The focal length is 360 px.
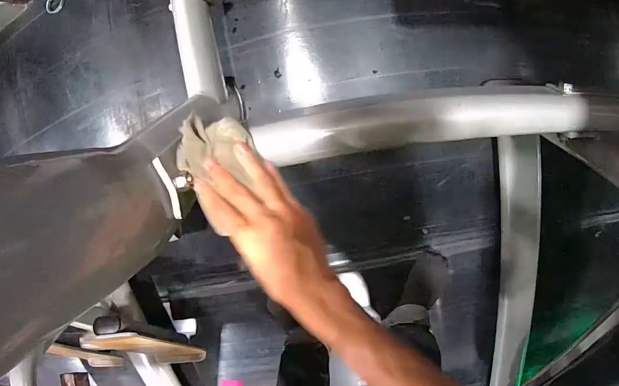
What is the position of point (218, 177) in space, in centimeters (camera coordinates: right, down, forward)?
(-8.7, -1.7, 33.6)

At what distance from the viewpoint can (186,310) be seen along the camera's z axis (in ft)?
2.815

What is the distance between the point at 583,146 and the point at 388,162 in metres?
0.409

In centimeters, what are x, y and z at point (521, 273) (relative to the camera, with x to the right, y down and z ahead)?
(49.0, 16.9, 70.0)

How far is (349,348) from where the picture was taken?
0.279 metres

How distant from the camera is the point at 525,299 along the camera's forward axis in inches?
28.02

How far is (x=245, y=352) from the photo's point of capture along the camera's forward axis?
92.7cm

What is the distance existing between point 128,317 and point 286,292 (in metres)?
0.671

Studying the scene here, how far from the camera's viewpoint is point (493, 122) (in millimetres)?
344

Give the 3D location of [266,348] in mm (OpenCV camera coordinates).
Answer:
(-125, 433, 930)

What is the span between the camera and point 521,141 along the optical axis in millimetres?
619

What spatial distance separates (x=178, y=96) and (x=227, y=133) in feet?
1.513

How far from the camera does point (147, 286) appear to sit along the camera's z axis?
0.824 m

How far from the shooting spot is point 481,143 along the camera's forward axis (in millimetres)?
703

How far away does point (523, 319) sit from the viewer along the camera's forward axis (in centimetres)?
72.3
